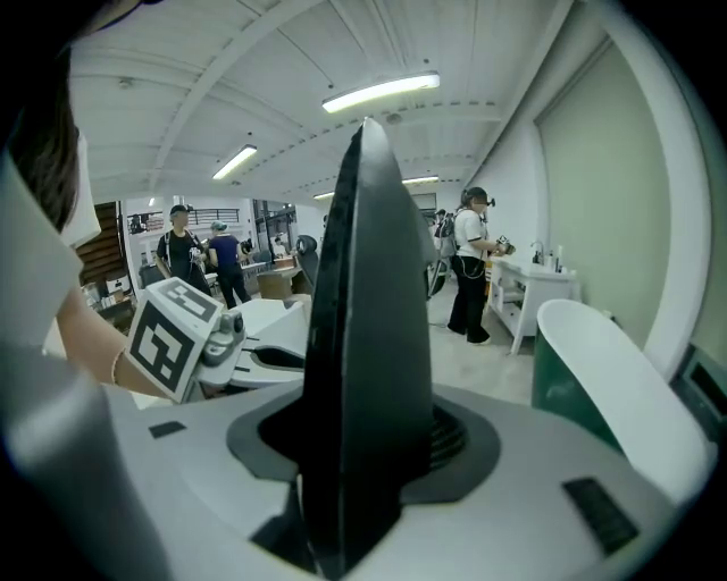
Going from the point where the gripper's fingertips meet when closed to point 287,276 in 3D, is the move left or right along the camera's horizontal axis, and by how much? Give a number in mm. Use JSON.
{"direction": "left", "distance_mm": 1082}

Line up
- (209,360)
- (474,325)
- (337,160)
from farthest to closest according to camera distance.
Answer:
(337,160) > (474,325) > (209,360)

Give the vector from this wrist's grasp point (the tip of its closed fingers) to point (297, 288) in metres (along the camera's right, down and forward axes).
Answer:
(-1.159, -0.128, 2.743)

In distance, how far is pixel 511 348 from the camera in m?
1.282

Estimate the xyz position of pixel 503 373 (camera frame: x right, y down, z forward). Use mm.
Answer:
(1124, 653, 1084)

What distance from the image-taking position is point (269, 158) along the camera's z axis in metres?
2.525

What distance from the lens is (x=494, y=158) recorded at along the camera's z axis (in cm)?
221.9

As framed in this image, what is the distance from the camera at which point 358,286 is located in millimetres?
65

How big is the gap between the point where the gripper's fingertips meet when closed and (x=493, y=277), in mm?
2382

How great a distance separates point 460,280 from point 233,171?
4452 millimetres

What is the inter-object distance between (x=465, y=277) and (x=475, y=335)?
601mm

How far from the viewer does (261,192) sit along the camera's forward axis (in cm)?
399.1

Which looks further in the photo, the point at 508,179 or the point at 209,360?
the point at 508,179

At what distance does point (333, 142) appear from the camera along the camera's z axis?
2408mm

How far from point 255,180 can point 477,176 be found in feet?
17.860

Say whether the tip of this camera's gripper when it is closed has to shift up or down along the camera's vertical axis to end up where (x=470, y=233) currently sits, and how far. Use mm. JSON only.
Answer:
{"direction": "up", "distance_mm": 573}

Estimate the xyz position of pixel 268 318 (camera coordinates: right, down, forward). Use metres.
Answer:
(-0.739, 0.194, 1.217)

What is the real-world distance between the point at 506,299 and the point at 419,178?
3.659m

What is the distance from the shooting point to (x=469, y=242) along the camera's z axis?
132.6 centimetres

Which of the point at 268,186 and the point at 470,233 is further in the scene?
the point at 268,186

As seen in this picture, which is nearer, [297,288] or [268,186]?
[297,288]

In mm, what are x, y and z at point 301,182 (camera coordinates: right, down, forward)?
(-1688, -2987, 3984)

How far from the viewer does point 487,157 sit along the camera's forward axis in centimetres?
247.3

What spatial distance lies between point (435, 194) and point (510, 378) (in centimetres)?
492.9

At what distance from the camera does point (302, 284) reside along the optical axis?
9.348ft

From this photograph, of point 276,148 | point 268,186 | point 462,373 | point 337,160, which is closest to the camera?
point 462,373

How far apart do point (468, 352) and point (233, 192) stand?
5800 mm
